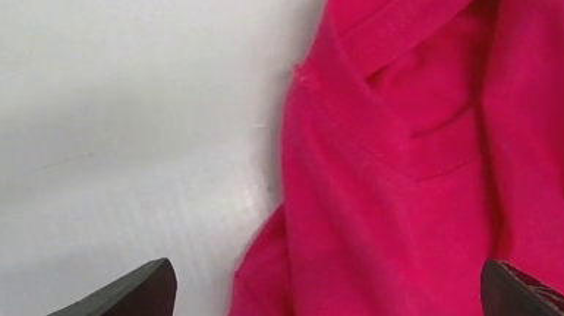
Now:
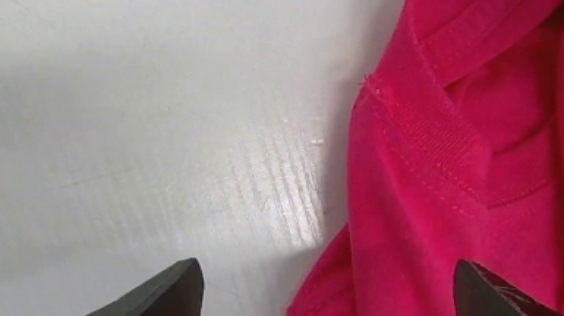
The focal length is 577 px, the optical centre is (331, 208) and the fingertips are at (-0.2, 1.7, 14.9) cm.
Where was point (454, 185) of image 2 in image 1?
[380, 162]
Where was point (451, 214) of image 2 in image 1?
[378, 188]
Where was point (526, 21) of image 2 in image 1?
[444, 13]
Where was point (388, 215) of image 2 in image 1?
[319, 190]
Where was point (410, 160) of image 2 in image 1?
[335, 140]
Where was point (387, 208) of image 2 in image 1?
[317, 183]
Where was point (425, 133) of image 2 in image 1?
[348, 117]
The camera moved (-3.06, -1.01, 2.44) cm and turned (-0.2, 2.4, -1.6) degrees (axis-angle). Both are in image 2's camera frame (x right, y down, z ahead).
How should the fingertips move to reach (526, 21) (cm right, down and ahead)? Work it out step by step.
Same point in image 1: (444, 13)
Lens distortion: small
With the camera's turn undone = (444, 13) rotated by (0.2, -2.4, 1.6) degrees = (425, 15)
Disparity in x = 425 - 526 = -101 px
Pixels from centre = 425 - 331 = 94 px
Depth = (focal length * move right - pixels from centre * move ahead) / disparity = (577 * (-3.06) - 94 * 2.44) / (-101) = (-1765.62 - 229.36) / (-101) = -1994.98 / (-101) = 19.8 cm
Right of the camera = (x - centre x) * depth / focal length = (526 - 331) * 19.8 / 577 = 6.7 cm
Down from the camera = (y - centre y) * depth / focal length = (21 - 208) * 19.8 / 577 = -6.4 cm
From the fingertips = (right, down, depth) - fingertips = (6.7, -6.4, 19.8) - (-0.2, 1.7, 14.9) = (6.9, -8.1, 4.9) cm
If I closed now, would that point be between the fingertips? no
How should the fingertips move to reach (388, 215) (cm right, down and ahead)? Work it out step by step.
Same point in image 1: (319, 190)
Lens distortion: small
With the camera's turn undone = (319, 190) rotated by (0.2, -2.4, 1.6) degrees = (295, 187)
Disparity in x = 295 - 388 = -93 px
Pixels from centre = 295 - 331 = -36 px
Depth = (focal length * move right - pixels from centre * move ahead) / disparity = (577 * (-3.06) - (-36) * 2.44) / (-93) = (-1765.62 - (-87.84)) / (-93) = -1677.78 / (-93) = 18.0 cm
Right of the camera = (x - centre x) * depth / focal length = (388 - 331) * 18.0 / 577 = 1.8 cm
Down from the camera = (y - centre y) * depth / focal length = (215 - 208) * 18.0 / 577 = 0.2 cm
From the fingertips = (right, down, depth) - fingertips = (1.8, 0.2, 18.0) - (-0.2, 1.7, 14.9) = (2.0, -1.5, 3.1) cm
If I closed now, would that point be between the fingertips? no
